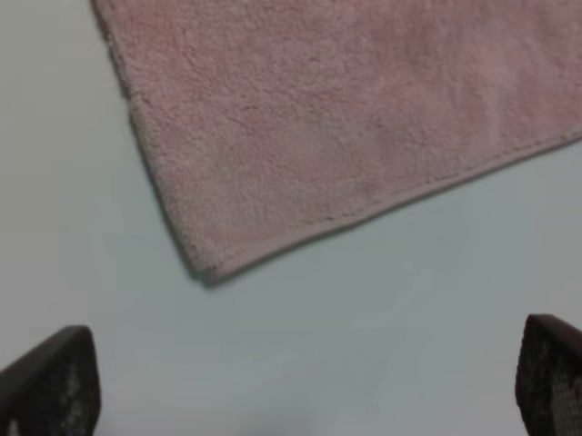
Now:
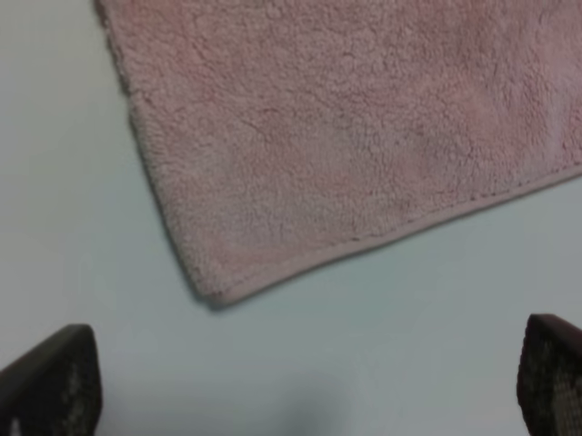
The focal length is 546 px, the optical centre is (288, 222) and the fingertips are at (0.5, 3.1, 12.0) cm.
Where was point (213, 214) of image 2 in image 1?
[205, 198]
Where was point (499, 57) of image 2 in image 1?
[442, 59]
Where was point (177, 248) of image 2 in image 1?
[175, 229]
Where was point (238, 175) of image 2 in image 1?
[226, 164]
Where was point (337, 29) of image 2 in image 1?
[305, 38]
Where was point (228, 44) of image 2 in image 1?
[213, 52]
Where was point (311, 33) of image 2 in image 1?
[282, 42]
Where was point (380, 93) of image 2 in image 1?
[343, 91]
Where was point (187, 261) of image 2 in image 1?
[185, 240]
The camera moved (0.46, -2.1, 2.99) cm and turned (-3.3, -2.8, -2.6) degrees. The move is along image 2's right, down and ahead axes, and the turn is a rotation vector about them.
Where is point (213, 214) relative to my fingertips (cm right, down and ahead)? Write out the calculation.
Match in image 1: (205, 198)
Lens distortion: small
Without the rotation = (205, 198) rotated by (3.3, 2.8, 2.6) degrees = (234, 163)
Parallax in y = 163 - 214 = -51 px
Pixels from centre = 163 - 222 = -59 px
Depth = (focal length * move down - pixels from centre * move ahead) / parallax = (546 * (-2.1) - (-59) * 2.99) / (-51) = (-1146.6 - (-176.41)) / (-51) = -970.19 / (-51) = 19.0 cm
Right of the camera = (x - centre x) * depth / focal length = (213 - 288) * 19.0 / 546 = -2.6 cm
Down from the camera = (y - centre y) * depth / focal length = (214 - 222) * 19.0 / 546 = -0.3 cm
Offset = (right, down, depth) - fingertips = (-2.6, -0.3, 19.0) - (0.5, 3.1, 12.0) = (-3.1, -3.4, 7.0) cm
Would closing now pinch that exact spot? no
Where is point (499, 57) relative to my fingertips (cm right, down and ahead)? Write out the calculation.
Match in image 1: (442, 59)
Lens distortion: small
Without the rotation = (442, 59) rotated by (3.3, 2.8, 2.6) degrees = (483, 29)
Parallax in y = 29 - 57 = -28 px
Pixels from centre = 29 - 222 = -193 px
Depth = (focal length * move down - pixels from centre * move ahead) / parallax = (546 * (-2.1) - (-193) * 2.99) / (-28) = (-1146.6 - (-577.07)) / (-28) = -569.53 / (-28) = 20.3 cm
Right of the camera ~ 7.7 cm
Down from the camera ~ -6.0 cm
Offset = (right, down, depth) - fingertips = (7.7, -6.0, 20.3) - (0.5, 3.1, 12.0) = (7.2, -9.1, 8.3) cm
Would closing now pinch that exact spot? no
